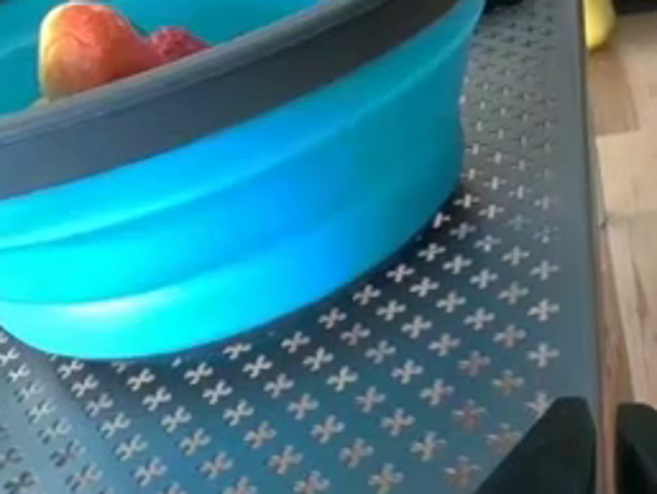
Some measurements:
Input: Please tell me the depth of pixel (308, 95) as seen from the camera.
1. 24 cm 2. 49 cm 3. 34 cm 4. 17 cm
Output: 4. 17 cm
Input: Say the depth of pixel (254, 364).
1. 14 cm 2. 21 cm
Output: 2. 21 cm
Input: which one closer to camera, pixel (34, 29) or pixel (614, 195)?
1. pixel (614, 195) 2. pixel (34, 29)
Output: 2. pixel (34, 29)
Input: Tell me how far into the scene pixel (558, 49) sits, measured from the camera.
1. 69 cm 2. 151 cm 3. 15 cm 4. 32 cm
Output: 4. 32 cm
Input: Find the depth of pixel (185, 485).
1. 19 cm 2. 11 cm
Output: 1. 19 cm
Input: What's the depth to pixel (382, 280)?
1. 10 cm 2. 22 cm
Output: 2. 22 cm
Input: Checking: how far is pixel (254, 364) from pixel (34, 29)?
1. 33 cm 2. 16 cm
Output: 2. 16 cm
